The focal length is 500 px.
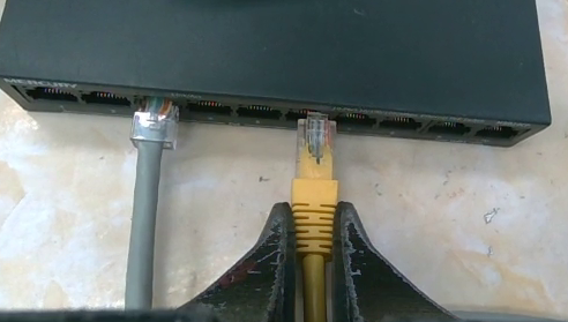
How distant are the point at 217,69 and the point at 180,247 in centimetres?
5.3

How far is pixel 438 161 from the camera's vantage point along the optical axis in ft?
0.537

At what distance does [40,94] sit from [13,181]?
2.7cm

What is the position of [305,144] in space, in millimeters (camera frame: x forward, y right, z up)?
(146, 7, 5)

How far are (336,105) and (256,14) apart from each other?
0.035m

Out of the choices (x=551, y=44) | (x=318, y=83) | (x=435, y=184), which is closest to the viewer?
(x=318, y=83)

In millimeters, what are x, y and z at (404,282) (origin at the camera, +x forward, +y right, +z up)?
(89, 22, -22)

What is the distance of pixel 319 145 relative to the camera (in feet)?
0.474

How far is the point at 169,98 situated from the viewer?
140 millimetres

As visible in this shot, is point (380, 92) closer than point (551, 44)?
Yes

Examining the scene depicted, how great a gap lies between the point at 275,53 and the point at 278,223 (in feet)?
0.160

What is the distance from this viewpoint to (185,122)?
16.1 cm

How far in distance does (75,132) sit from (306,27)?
77 millimetres

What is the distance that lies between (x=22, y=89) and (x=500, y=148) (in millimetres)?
149

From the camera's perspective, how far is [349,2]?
0.486 feet

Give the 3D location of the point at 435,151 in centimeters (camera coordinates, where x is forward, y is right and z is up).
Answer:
(16.5, 5.1, 0.3)

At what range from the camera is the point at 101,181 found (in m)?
0.154

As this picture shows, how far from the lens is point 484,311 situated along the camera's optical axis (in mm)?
151

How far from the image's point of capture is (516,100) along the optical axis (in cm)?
14.4

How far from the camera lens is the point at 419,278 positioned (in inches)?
5.99

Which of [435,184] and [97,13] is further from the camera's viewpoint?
[435,184]

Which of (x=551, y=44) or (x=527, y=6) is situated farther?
(x=551, y=44)

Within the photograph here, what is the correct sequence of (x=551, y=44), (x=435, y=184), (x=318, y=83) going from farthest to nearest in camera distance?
(x=551, y=44) > (x=435, y=184) > (x=318, y=83)
